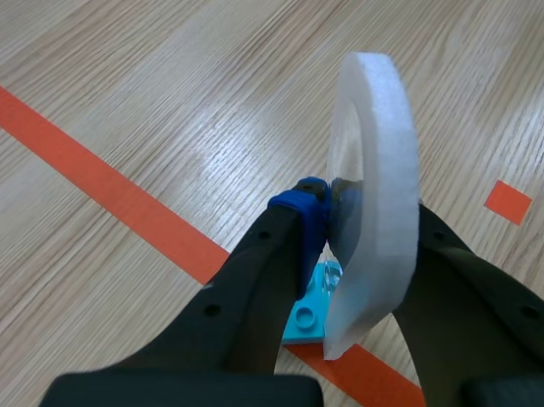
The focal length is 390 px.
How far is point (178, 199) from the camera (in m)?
0.217
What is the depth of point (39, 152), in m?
0.235
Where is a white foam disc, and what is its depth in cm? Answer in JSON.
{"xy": [380, 163], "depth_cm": 7.4}
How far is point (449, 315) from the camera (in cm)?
8.4
